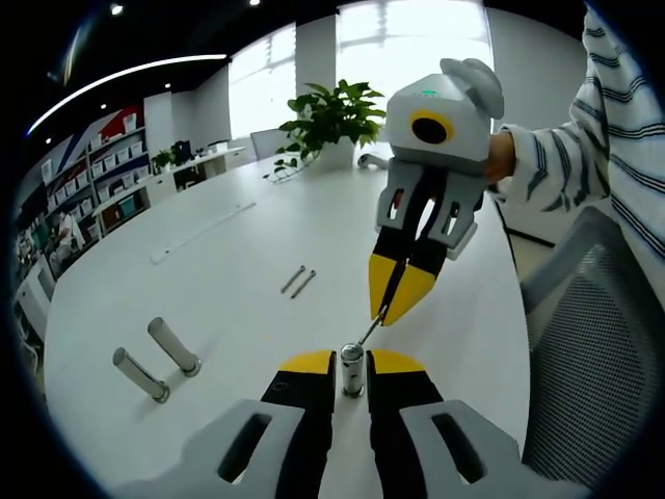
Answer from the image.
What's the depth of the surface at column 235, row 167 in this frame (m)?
2.670 m.
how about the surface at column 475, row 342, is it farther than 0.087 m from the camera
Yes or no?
Yes.
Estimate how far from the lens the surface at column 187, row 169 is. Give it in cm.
284.5 cm.
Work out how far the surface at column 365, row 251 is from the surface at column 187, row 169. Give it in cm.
402.0 cm.
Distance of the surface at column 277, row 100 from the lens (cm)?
255.6 cm.
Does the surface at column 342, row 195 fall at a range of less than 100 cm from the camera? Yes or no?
Yes.
